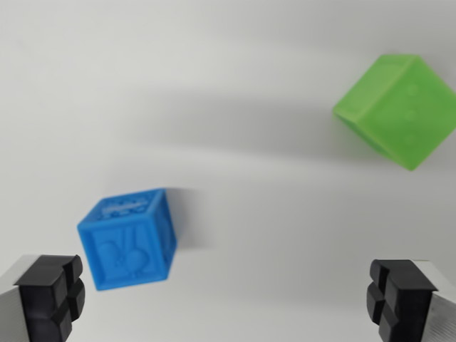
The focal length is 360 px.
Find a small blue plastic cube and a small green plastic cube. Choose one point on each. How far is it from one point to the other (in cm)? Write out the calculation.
Small blue plastic cube: at (127, 235), depth: about 25.9 cm
Small green plastic cube: at (400, 107), depth: about 23.1 cm
Offset in the image plane: about 20.2 cm
Depth offset = 25.9 - 23.1 = 2.8 cm
Distance = sqrt(offset in the image plane^2 + depth offset^2) = sqrt(20.2^2 + 2.8^2) = 20.4 cm
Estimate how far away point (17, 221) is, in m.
0.310
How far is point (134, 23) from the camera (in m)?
0.267
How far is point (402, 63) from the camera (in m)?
0.232
